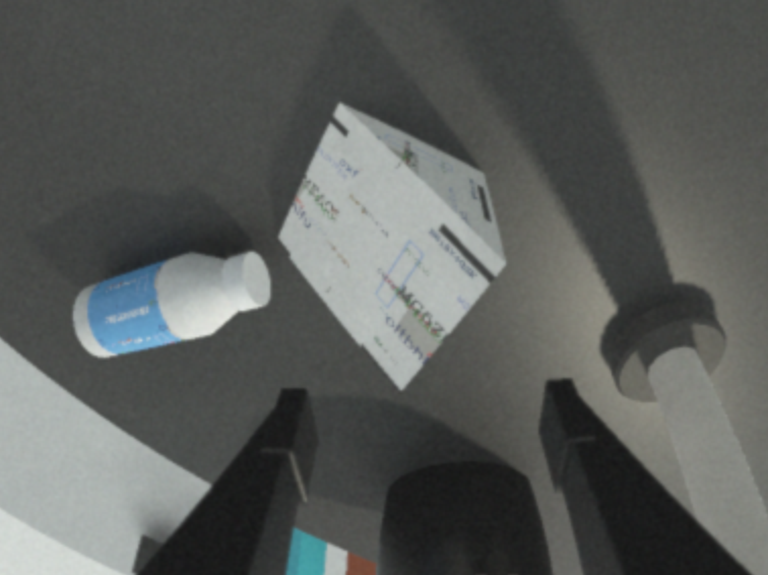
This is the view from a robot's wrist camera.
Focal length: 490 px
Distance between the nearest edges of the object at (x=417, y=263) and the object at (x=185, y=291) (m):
0.013 metres
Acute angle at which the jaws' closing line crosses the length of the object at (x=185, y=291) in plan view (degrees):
14 degrees
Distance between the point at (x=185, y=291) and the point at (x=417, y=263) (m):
0.127 metres
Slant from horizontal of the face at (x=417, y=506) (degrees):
84 degrees
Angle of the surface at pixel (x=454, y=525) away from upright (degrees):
4 degrees
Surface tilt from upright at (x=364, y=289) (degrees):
46 degrees
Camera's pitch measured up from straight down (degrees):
40 degrees
